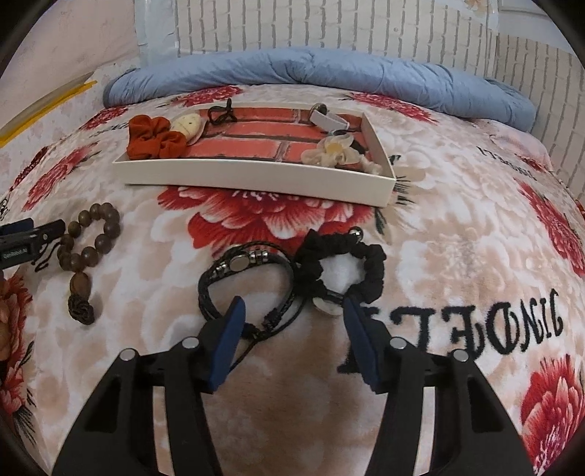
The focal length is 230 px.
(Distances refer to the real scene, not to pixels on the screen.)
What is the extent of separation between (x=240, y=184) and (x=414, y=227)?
0.574ft

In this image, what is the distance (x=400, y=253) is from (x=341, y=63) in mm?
742

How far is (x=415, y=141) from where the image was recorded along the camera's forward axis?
0.33 meters

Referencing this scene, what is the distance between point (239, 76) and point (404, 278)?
822mm

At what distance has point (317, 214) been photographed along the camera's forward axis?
0.21 metres

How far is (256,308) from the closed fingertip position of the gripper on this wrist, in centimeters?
2.8

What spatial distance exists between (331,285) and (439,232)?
0.13 metres

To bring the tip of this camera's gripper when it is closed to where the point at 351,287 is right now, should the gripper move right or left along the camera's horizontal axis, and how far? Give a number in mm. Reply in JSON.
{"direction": "right", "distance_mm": 38}

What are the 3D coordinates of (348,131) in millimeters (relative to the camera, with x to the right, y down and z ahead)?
(91, -180, 337)

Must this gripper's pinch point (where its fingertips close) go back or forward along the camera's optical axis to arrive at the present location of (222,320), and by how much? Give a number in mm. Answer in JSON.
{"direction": "back", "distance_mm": 40}

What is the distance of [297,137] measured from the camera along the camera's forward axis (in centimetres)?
31.1

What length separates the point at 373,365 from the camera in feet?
0.21

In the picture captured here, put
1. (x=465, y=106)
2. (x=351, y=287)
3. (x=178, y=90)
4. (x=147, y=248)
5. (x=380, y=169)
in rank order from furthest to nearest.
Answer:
(x=178, y=90), (x=465, y=106), (x=380, y=169), (x=147, y=248), (x=351, y=287)

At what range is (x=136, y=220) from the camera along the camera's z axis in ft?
0.63

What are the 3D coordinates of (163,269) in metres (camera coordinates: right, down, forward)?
(-0.101, 0.023, 0.154)

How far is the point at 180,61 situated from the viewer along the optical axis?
64.4 cm

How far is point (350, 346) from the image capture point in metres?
0.12

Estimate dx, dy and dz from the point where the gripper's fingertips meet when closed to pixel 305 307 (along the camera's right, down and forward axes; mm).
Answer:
(7, 7, 11)

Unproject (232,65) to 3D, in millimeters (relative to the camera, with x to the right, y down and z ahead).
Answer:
(-219, -626, 609)

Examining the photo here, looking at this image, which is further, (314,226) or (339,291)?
(314,226)

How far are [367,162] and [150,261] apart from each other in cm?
22.5

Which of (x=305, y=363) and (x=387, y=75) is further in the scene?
(x=387, y=75)

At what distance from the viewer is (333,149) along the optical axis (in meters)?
0.23

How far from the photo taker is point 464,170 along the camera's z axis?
0.28 metres

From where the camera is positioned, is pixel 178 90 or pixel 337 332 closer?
pixel 337 332

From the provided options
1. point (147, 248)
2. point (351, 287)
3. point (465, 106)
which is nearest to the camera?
point (351, 287)

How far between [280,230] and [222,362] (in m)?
0.13
